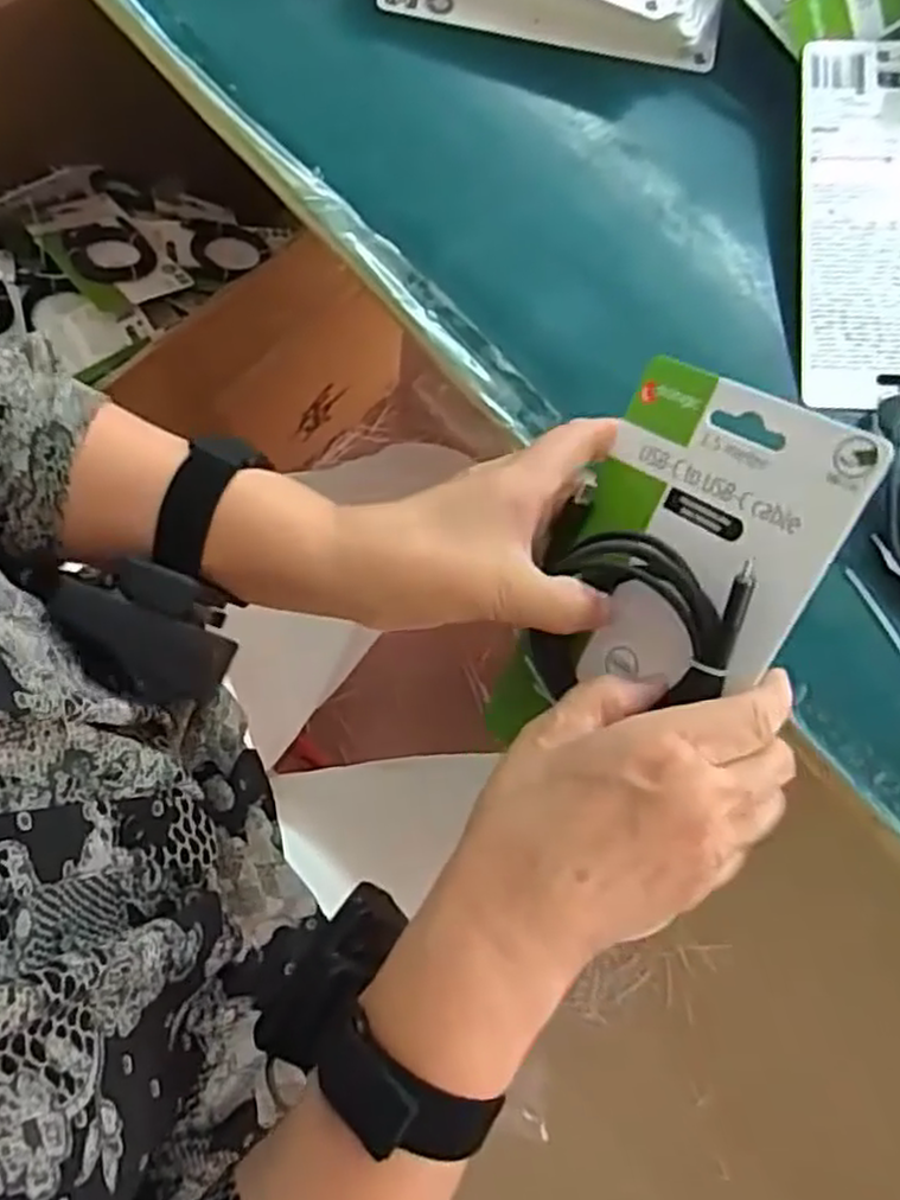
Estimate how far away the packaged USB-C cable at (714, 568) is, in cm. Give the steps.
Edges: (712, 373), (499, 738)
True size ~ 16.4 cm
Size in the image = sqrt((712 - 499)**2 + (738 - 373)**2) = 423 px
Focal length ~ 840 px
Distance = focal length * true size / size in the image = 840 * 16.4 / 423 = 32.6 cm
